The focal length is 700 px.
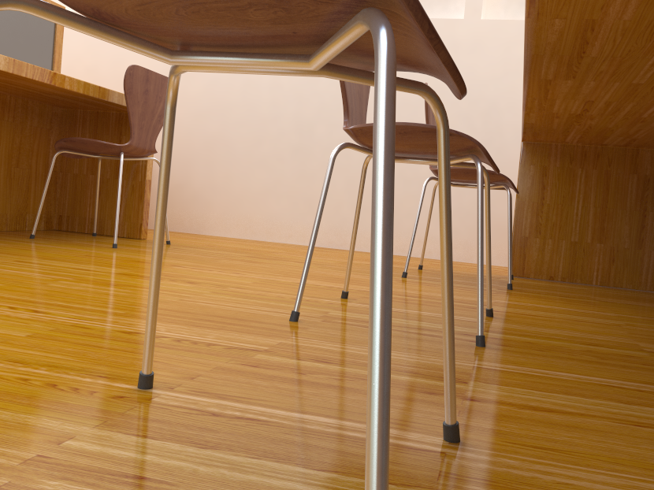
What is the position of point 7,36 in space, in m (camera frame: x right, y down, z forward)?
(-1.31, -0.86, 2.87)

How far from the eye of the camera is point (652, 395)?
1010 millimetres

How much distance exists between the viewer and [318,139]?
12.0ft

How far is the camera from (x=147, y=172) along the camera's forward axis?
3.10m

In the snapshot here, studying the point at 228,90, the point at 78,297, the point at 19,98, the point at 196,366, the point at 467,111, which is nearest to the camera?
the point at 196,366

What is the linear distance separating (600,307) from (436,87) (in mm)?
1757

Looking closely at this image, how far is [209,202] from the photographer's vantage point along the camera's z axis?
385cm

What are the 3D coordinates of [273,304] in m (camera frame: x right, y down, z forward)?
(-0.12, 0.13, 1.56)

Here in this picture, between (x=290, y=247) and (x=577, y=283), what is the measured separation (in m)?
1.36

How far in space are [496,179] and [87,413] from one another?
1926mm

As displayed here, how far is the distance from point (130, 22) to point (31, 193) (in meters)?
2.78

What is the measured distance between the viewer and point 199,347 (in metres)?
1.07

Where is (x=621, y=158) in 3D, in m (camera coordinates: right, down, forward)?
(1.16, -0.34, 2.74)

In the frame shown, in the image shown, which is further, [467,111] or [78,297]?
[467,111]

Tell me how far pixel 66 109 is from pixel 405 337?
2440 millimetres

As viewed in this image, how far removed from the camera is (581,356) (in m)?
1.27

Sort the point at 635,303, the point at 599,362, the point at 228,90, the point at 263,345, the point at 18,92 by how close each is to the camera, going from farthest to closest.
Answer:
the point at 228,90 > the point at 18,92 > the point at 635,303 > the point at 599,362 > the point at 263,345

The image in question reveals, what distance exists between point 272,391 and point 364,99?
919 millimetres

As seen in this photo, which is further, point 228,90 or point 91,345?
point 228,90

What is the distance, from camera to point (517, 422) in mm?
820

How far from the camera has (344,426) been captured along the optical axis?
75 cm

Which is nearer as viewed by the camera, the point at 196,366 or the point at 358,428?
the point at 358,428

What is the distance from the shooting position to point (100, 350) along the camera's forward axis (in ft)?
3.26
